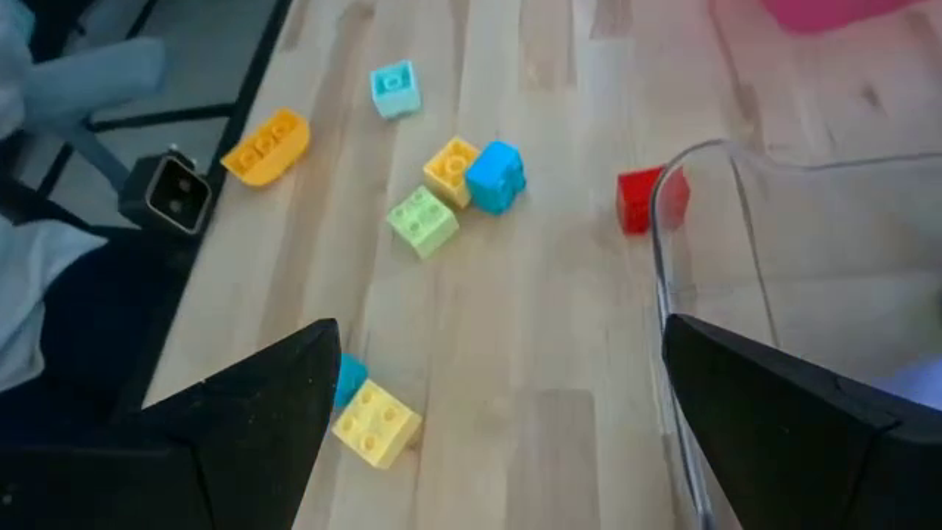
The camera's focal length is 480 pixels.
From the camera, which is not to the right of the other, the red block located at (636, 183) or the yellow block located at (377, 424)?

the yellow block

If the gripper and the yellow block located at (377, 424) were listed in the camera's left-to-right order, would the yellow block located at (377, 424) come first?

yes

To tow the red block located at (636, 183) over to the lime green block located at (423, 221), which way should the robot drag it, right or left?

left

